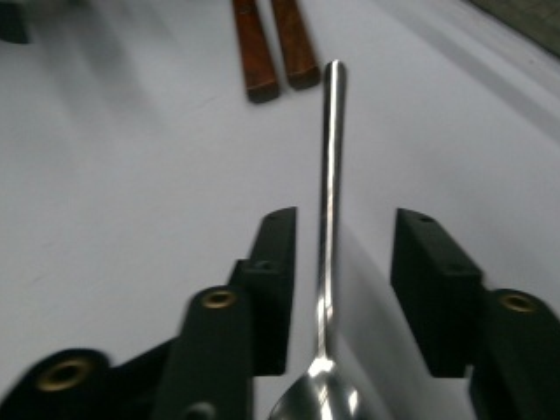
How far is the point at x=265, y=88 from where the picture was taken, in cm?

17.5 centimetres.

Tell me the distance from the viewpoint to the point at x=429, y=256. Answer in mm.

74 millimetres.

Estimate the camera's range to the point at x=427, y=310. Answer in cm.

7.4 centimetres.

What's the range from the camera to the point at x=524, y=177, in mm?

132 millimetres.

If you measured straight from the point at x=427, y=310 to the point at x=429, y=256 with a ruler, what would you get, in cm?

1.1 centimetres.

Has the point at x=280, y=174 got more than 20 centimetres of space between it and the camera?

No.

